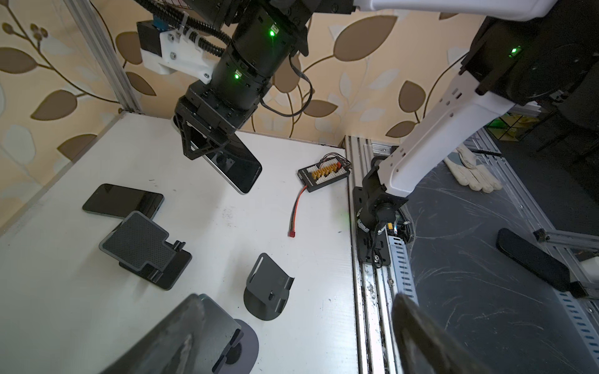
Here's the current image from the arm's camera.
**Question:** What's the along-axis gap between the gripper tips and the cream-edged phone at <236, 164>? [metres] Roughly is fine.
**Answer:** 0.24 metres

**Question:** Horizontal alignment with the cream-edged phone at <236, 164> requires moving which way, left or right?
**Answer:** Left

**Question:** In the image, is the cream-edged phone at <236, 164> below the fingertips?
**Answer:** No

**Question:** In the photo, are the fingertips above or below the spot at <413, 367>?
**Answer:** Above

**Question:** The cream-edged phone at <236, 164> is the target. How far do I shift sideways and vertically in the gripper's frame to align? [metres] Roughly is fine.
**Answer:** 0.10 metres left and 0.03 metres down

